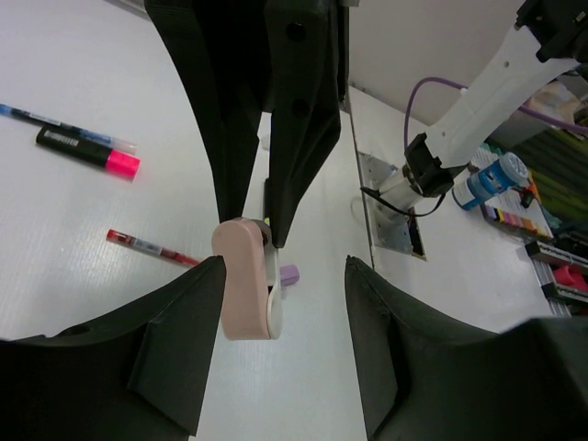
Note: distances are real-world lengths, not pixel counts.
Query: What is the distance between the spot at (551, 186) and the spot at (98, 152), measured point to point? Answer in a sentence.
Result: I'd say 132.7 cm.
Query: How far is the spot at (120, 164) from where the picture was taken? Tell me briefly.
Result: Looks like 41.8 cm.
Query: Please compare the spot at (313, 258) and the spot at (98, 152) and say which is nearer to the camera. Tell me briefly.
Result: the spot at (98, 152)
